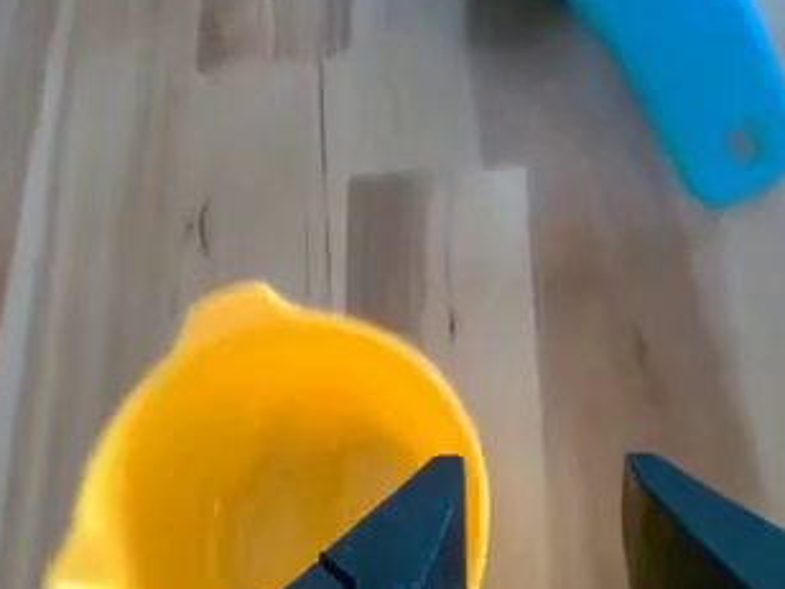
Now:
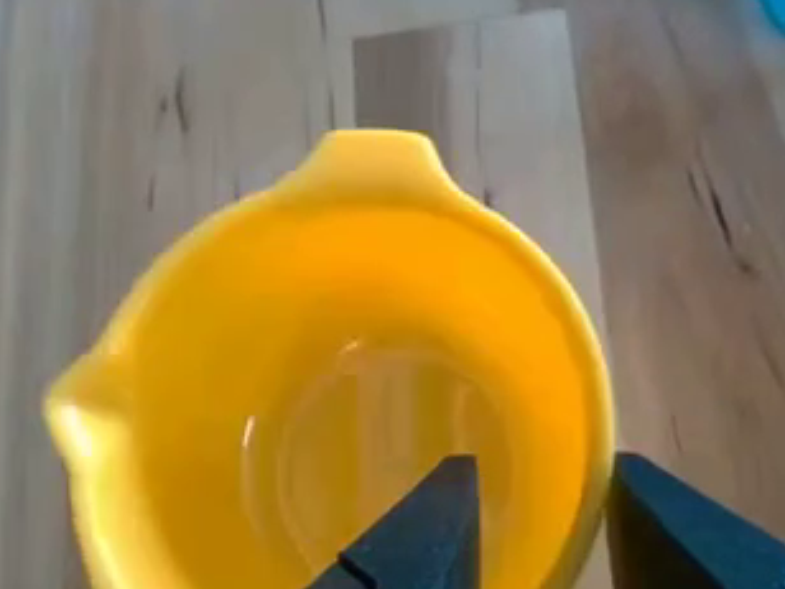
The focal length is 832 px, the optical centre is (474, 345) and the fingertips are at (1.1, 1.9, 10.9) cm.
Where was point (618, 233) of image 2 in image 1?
[557, 359]
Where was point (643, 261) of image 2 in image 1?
[577, 385]
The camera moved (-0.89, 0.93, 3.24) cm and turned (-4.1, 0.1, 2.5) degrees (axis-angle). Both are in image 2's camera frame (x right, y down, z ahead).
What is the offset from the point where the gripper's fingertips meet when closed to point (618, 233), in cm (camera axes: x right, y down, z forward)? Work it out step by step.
Same point in image 1: (557, 359)
Lens distortion: small
Corrected for the turn = (557, 359) rotated by (4.1, -0.1, -2.5) degrees = (555, 296)
Shift in x = 555 - 618 = -63 px
Pixels from centre = 555 - 474 = 81 px
Depth = (focal length * move right - pixels from centre * move ahead) / shift = (832 * (-0.89) - 81 * 3.24) / (-63) = (-740.48 - 262.44) / (-63) = -1002.92 / (-63) = 15.9 cm
Right of the camera = (x - centre x) * depth / focal length = (618 - 474) * 15.9 / 832 = 2.8 cm
Down from the camera = (y - centre y) * depth / focal length = (233 - 345) * 15.9 / 832 = -2.1 cm
Offset = (right, down, depth) - fingertips = (2.8, -2.1, 15.9) - (1.1, 1.9, 10.9) = (1.7, -4.0, 5.0) cm
Between the fingers? no
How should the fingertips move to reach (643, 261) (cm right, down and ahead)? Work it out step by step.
Same point in image 1: (577, 385)
Lens distortion: small
Corrected for the turn = (577, 385) rotated by (4.1, -0.1, -2.5) degrees = (576, 321)
Shift in x = 576 - 643 = -67 px
Pixels from centre = 576 - 474 = 102 px
Depth = (focal length * move right - pixels from centre * move ahead) / shift = (832 * (-0.89) - 102 * 3.24) / (-67) = (-740.48 - 330.48) / (-67) = -1070.96 / (-67) = 16.0 cm
Right of the camera = (x - centre x) * depth / focal length = (643 - 474) * 16.0 / 832 = 3.2 cm
Down from the camera = (y - centre y) * depth / focal length = (261 - 345) * 16.0 / 832 = -1.6 cm
Offset = (right, down, depth) - fingertips = (3.2, -1.6, 16.0) - (1.1, 1.9, 10.9) = (2.1, -3.5, 5.1) cm
Between the fingers? no
